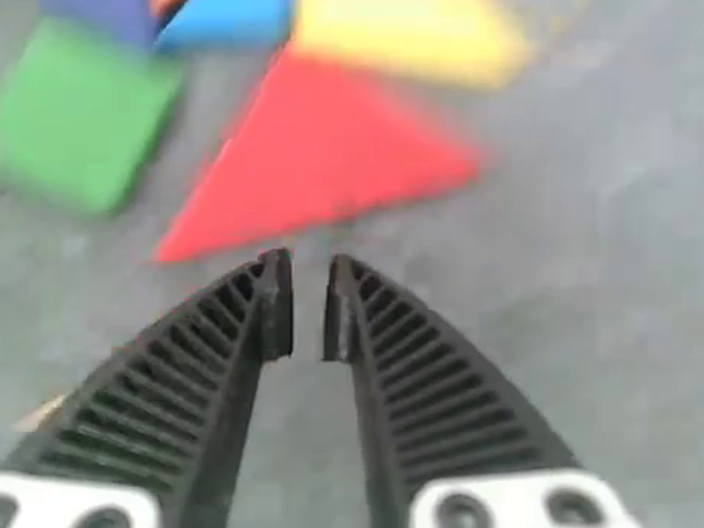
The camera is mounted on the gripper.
distance from the red triangle at (314, 154) to the green square at (81, 116) (cm) = 5.7
the green square at (81, 116) est. width (cm) = 3.7
sensor-to-green square at (81, 116) distance (cm) = 15.9
depth reading for the red triangle at (314, 154) (cm) = 17.8
